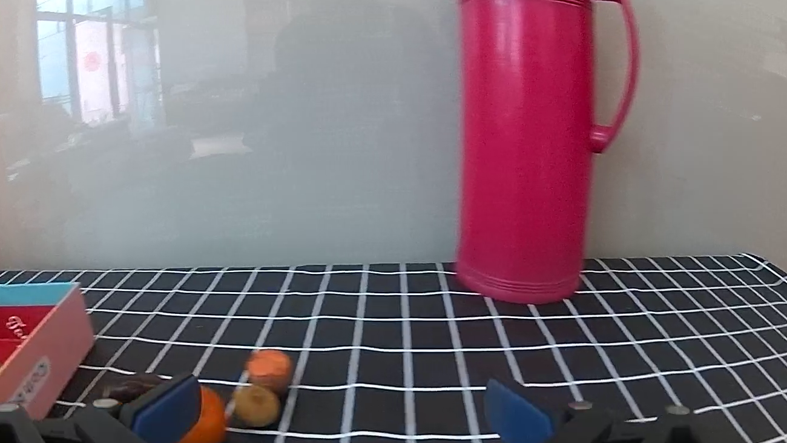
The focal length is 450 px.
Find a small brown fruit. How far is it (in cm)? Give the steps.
Location: (258, 406)
Endpoints: (233, 406), (281, 406)
Span in pixels = 281 - 233 = 48 px
Physical span ≈ 2.9 cm
Distance from the camera = focal length · physical span / span in pixels = 450 · 2.9 / 48 = 27.2 cm
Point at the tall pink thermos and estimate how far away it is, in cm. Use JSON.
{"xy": [531, 103], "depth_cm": 33.6}
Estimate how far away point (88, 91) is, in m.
0.464
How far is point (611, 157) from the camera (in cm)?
44.8
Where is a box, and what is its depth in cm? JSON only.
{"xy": [52, 339], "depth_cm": 28.2}
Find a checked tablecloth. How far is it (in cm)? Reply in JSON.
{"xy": [416, 333], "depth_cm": 35.9}
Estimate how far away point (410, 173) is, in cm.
47.9
